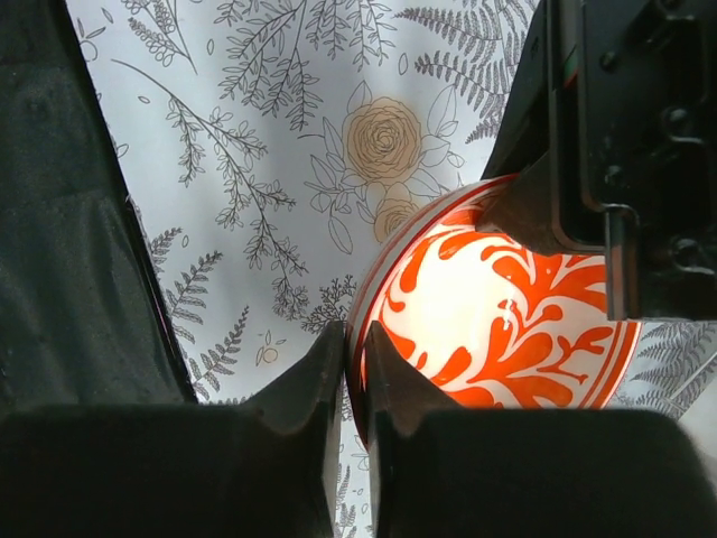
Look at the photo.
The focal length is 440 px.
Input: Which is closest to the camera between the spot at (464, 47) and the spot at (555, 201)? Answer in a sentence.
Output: The spot at (555, 201) is the nearer one.
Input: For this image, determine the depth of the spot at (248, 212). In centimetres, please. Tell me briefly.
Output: About 19.5 centimeters.
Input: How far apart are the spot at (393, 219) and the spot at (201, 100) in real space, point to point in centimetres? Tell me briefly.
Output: 10.1 centimeters or so.
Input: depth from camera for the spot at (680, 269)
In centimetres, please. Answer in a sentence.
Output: It's roughly 7.0 centimeters from the lens.
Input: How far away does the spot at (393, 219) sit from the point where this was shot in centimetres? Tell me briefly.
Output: Somewhere near 21.9 centimeters.
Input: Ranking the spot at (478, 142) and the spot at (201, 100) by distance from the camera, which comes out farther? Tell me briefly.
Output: Looks like the spot at (478, 142).
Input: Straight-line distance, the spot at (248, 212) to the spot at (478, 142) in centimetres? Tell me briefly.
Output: Around 12.1 centimeters, point to point.
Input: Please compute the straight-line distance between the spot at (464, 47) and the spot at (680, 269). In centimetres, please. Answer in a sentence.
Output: That's roughly 17.6 centimeters.
